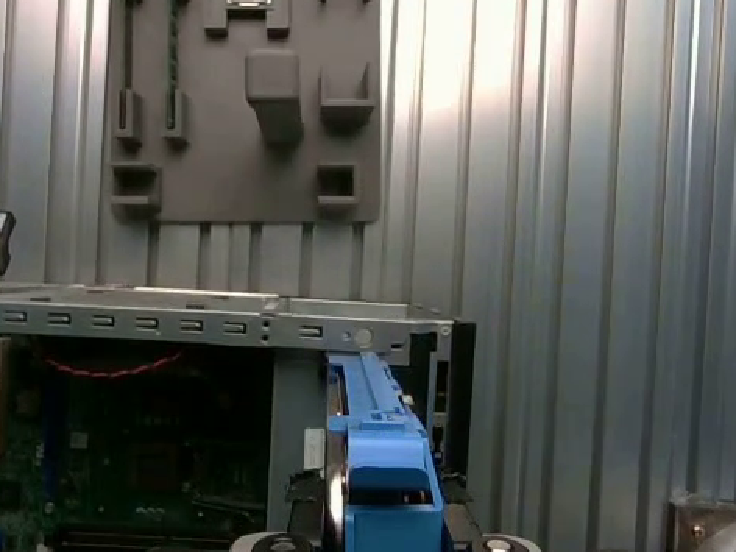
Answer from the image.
Prompt: Quick check: how far is the plate near x=234, y=186 from point x=250, y=459 (m)? Roughly is fine. Reply in plain English.
Response: Just about 0.21m.

Prompt: Give me the depth of the plate near x=234, y=186. Use m. Roughly is fine. Reply in plain English.
Response: It's 0.47m away.

Prompt: distance from camera to point x=507, y=437 (m)? Roughly is fine. Reply in plain English.
Response: It's 0.49m away.

Prompt: From this vantage point, how far off is point x=215, y=487 (m)? Roughly is fine. Reply in plain English.
Response: 0.45m, roughly.

Prompt: I'd like to know the distance between point x=153, y=49 and point x=215, y=487. Use m. Roughly is fine. Reply in plain English.
Response: About 0.33m.

